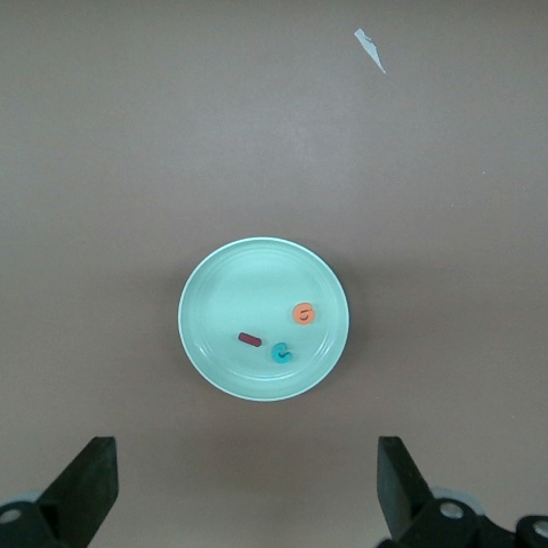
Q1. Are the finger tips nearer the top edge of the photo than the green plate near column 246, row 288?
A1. No

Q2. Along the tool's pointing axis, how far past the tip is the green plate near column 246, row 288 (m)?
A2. About 0.365 m

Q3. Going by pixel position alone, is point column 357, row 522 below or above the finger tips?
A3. Below

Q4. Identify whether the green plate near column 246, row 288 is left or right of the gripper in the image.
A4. Left

